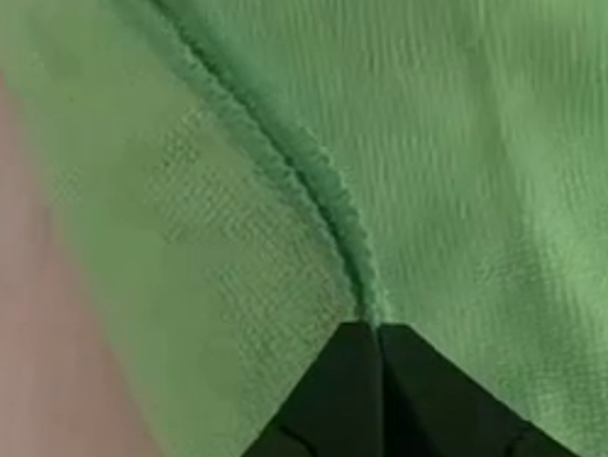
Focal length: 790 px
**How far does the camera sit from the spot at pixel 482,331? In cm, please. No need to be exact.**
16 cm

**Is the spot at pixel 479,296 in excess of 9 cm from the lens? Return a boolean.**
true

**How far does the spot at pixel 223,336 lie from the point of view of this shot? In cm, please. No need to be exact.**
15 cm

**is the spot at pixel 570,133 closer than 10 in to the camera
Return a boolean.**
true

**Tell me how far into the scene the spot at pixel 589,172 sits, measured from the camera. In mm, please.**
164 mm

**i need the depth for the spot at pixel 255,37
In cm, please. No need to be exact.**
16 cm

